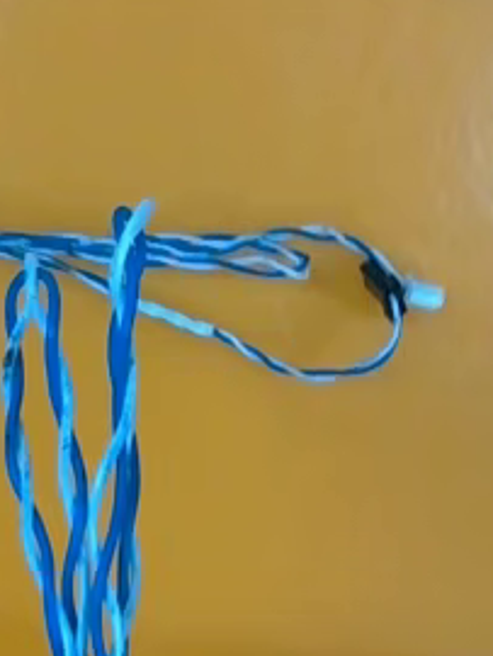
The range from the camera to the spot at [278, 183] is 20.9 centimeters.
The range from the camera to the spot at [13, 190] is 20.0 centimeters.
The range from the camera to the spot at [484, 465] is 22.6 centimeters.
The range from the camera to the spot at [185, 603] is 21.8 centimeters.
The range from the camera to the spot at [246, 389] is 21.4 centimeters.
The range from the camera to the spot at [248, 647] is 22.2 centimeters.
